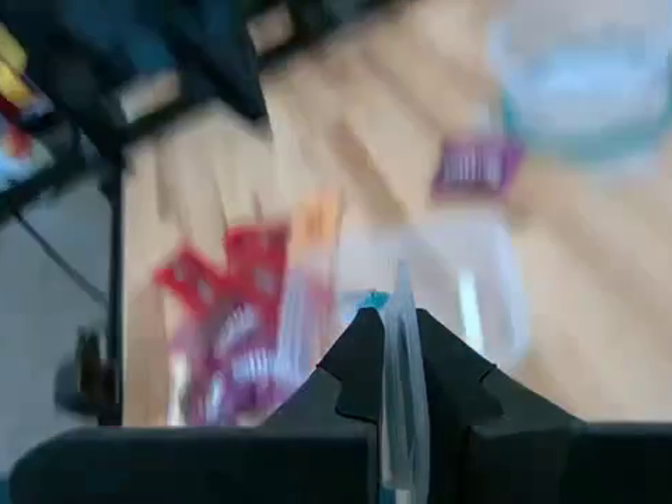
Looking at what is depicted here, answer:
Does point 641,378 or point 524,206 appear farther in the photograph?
point 524,206

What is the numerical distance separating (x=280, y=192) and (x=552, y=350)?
1.079 ft

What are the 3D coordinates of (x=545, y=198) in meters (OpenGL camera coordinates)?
(0.181, 0.047, -0.385)

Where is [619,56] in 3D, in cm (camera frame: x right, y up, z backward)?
(29.0, 20.0, -45.2)

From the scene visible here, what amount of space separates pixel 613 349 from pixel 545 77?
310 mm

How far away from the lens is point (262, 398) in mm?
355

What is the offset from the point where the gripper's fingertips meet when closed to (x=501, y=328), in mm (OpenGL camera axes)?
(109, -37, -223)

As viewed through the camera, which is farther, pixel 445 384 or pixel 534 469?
pixel 445 384

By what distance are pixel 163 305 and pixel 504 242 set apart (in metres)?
0.343

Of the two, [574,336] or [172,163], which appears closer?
[574,336]

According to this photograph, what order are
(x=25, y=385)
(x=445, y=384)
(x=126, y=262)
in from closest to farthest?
1. (x=445, y=384)
2. (x=126, y=262)
3. (x=25, y=385)

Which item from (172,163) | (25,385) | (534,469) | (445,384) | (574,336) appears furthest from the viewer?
(25,385)

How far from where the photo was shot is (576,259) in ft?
1.121

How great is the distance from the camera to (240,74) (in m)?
0.304

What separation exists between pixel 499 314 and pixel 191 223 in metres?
0.369

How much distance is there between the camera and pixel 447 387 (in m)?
0.067

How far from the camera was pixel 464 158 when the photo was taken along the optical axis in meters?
0.447

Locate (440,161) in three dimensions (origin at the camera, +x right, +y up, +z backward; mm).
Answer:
(106, 91, -456)

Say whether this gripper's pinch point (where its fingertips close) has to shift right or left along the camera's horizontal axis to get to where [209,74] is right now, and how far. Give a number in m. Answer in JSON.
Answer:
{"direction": "left", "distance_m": 0.098}

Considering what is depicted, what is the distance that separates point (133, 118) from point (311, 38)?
0.987ft

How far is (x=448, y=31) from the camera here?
59.0 cm

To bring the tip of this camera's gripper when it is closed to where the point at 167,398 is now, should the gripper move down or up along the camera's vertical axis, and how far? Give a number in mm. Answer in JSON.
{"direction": "down", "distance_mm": 111}

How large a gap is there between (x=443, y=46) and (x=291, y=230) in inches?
12.65

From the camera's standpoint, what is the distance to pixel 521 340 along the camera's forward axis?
321 millimetres

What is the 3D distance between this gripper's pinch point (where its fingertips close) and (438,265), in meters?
0.285

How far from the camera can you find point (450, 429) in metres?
0.065

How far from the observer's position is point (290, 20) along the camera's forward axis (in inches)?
27.70
